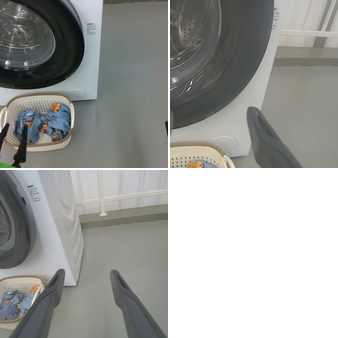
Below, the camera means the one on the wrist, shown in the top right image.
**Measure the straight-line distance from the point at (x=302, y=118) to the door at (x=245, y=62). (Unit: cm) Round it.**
59 centimetres.

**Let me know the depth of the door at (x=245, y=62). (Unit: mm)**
386 millimetres.

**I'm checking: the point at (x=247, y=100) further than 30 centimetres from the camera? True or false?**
True.

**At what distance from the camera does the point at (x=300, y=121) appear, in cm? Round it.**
88 centimetres.

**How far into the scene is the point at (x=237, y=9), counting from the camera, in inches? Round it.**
13 inches.

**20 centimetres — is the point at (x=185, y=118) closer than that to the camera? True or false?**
False.

